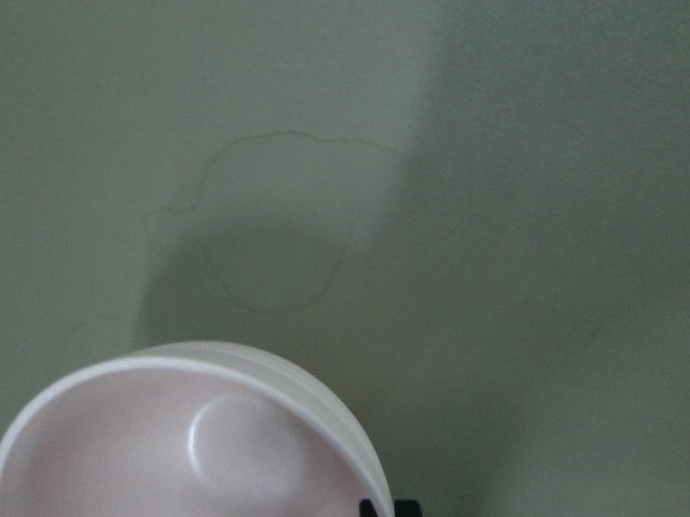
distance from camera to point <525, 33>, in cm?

Approximately 16.3 centimeters.

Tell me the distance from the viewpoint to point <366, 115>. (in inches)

Somewhere near 7.0 inches.

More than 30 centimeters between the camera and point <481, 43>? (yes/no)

No

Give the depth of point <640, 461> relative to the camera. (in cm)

17.6 centimeters.

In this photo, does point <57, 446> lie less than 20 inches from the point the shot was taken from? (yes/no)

Yes

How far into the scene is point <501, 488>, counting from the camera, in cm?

Depth: 18.7 centimeters.

